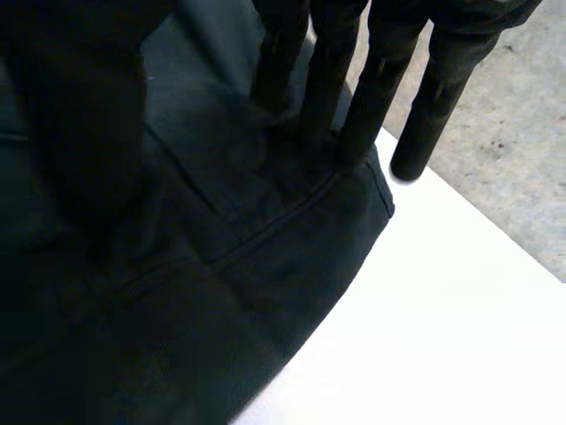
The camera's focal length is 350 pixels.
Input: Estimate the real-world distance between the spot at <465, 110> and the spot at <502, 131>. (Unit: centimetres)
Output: 5.3
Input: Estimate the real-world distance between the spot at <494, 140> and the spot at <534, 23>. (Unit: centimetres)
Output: 13.7
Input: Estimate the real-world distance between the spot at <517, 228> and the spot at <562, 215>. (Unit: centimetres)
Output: 4.9
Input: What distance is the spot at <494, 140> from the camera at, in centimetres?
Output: 44.9
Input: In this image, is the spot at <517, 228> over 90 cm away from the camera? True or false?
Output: false
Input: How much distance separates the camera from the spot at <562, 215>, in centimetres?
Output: 42.2
